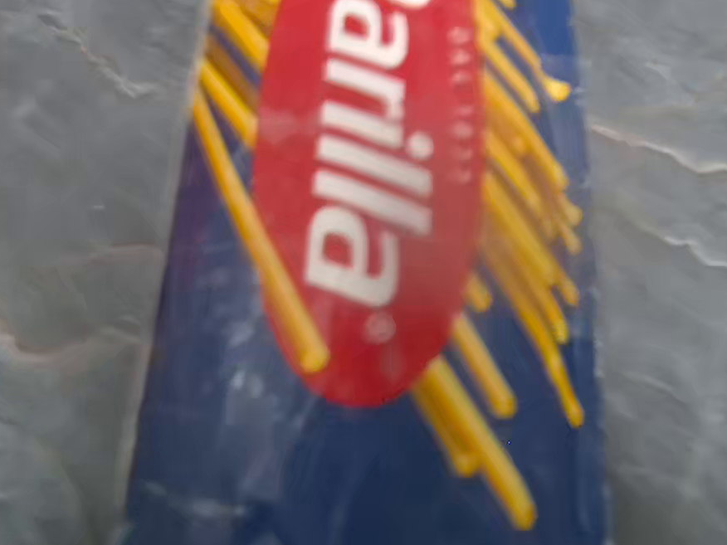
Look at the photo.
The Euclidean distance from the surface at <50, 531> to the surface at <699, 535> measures 122 mm.
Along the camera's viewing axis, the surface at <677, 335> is 124 mm out.
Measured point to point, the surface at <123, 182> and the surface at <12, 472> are 59 mm apart.
